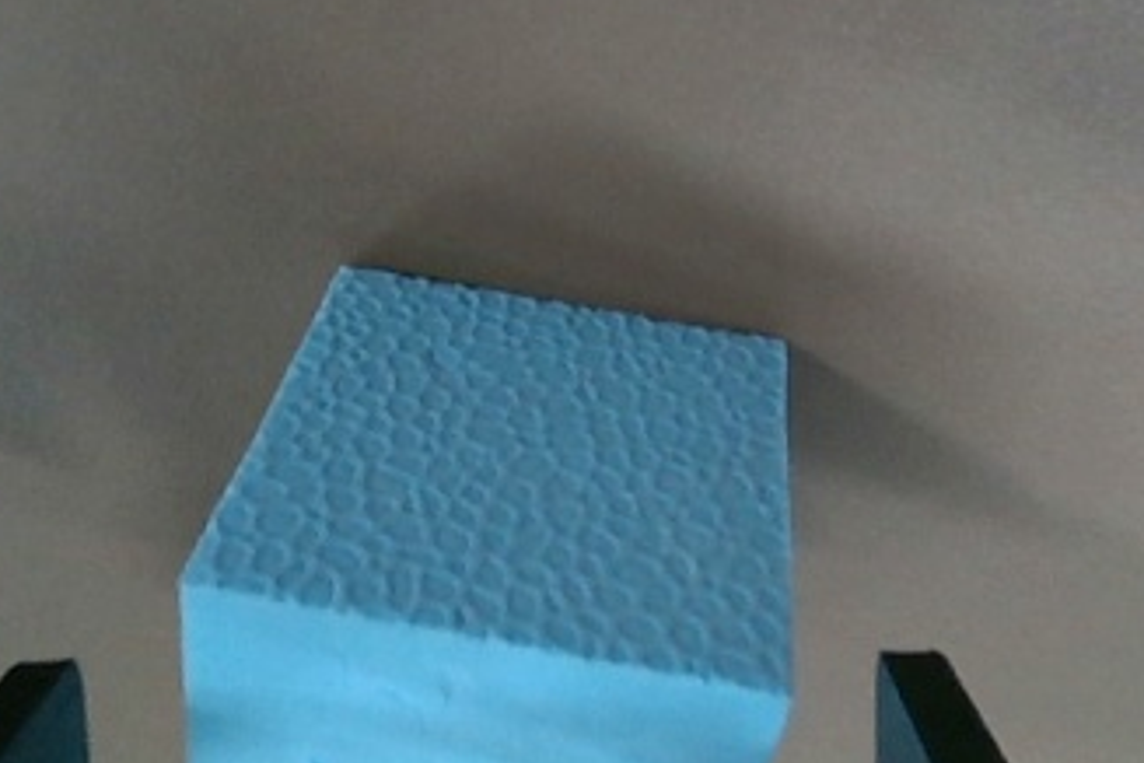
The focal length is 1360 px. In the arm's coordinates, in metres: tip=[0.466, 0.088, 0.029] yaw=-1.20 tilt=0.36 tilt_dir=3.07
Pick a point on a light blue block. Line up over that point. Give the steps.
Light blue block: at (495, 656)
Spot straight below the gripper: (482, 680)
Offset right in the image: about 0.007 m
Offset up in the image: about 0.025 m
Image right, in the arm's axes = (cos(yaw), sin(yaw)) = (cos(-1.20), sin(-1.20)) = (0.362, -0.932)
Image up, in the arm's axes = (-sin(yaw), cos(yaw)) = (0.932, 0.362)
Move = offset right * image right + offset up * image up = 0.007 * (0.362, -0.932) + 0.025 * (0.932, 0.362) = (0.026, 0.003) m
Goal = tip + move = (0.466, 0.088) + (0.026, 0.003) = (0.492, 0.091) m
Length of the move = sqrt(0.026^2 + 0.003^2) = 0.026 m
Lined up to begin with (within 0.02 m)? 0.026 >= 0.02, so no
